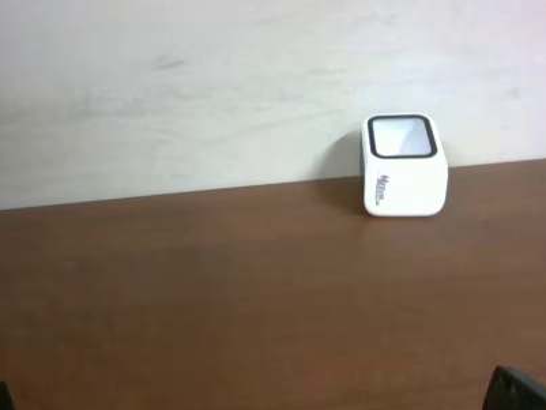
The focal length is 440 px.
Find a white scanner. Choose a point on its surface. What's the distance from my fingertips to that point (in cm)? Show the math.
Where the fingertips would meet: at (234, 402), depth ~ 9.5 cm
White scanner: at (403, 166), depth ~ 49.4 cm
Ahead = object depth - fingertip depth = 49.4 - 9.5 = 39.9 cm
Right of the fingertips ~ 18.5 cm
Down from the fingertips ~ -12.3 cm
Total distance = sqrt(ahead**2 + right**2 + down**2) = sqrt(39.9**2 + 18.5**2 + (-12.3)**2) = 45.7 cm
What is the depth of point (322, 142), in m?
0.610
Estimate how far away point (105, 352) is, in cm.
35.7
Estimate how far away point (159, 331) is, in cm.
37.5
